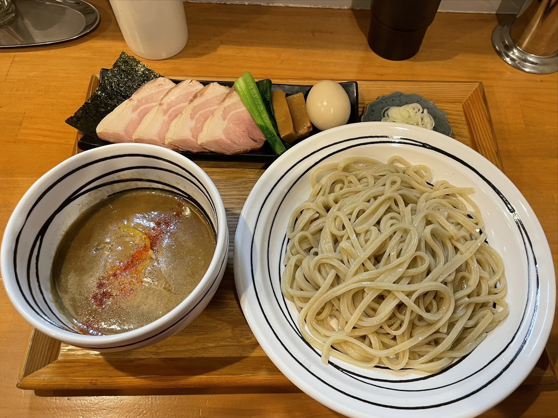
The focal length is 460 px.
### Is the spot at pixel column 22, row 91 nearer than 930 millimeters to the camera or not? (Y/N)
Y

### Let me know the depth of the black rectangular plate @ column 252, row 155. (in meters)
Roughly 0.430 meters

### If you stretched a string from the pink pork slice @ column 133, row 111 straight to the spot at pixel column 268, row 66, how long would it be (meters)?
Roughly 0.167 meters

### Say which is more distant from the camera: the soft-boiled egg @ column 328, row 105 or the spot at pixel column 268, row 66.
The spot at pixel column 268, row 66

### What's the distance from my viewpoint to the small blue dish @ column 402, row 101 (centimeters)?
Roughly 46.8 centimeters

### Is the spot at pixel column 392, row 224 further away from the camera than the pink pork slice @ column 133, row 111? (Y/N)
N

